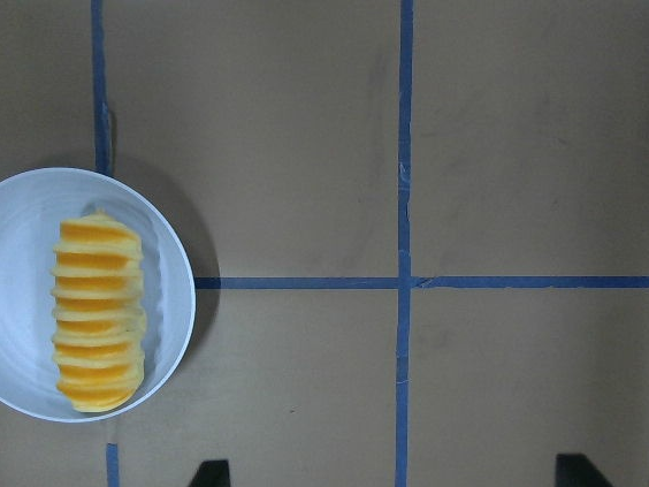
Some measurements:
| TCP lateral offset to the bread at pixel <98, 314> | 0.20m left |
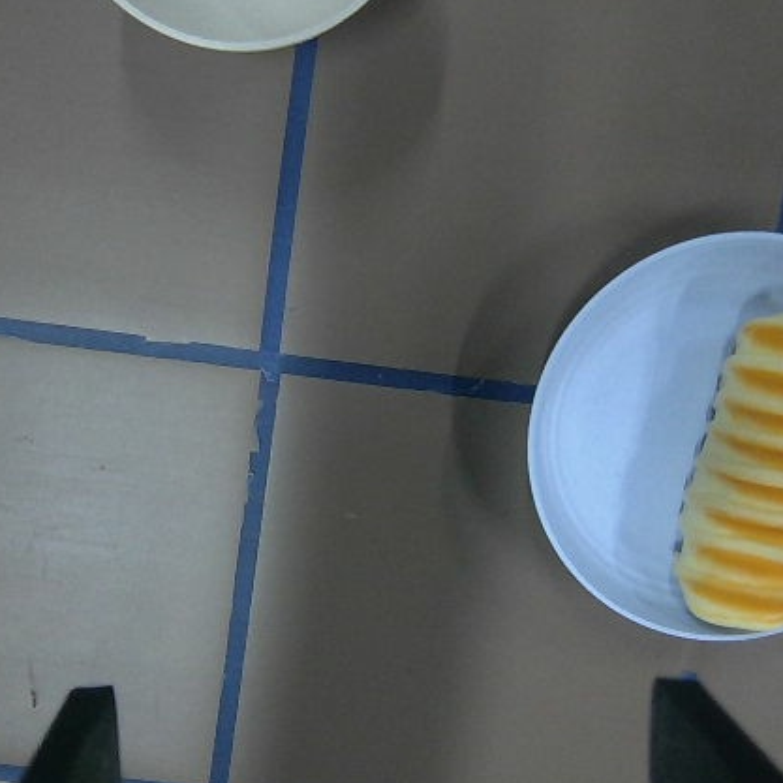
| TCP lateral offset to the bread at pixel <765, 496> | 0.19m right |
